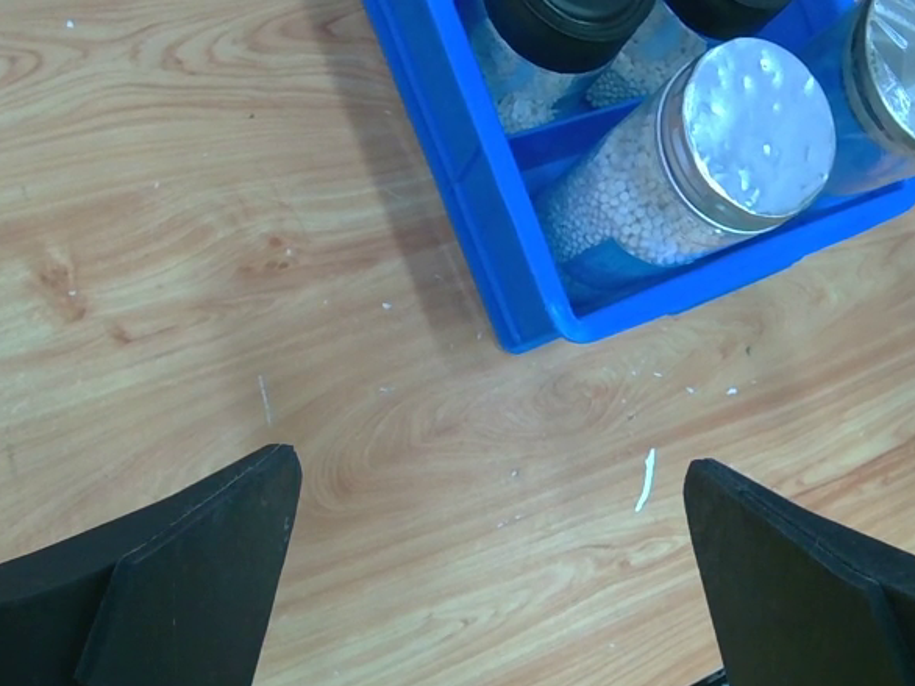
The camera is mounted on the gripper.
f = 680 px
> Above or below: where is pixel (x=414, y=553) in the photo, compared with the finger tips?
below
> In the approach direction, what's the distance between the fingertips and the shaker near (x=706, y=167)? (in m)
~0.093 m
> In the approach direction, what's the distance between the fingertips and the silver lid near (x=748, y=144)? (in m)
~0.103 m
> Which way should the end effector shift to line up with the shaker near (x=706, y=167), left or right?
right
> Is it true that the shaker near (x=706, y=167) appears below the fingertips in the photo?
no
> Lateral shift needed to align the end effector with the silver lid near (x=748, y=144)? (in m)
right by 0.076 m
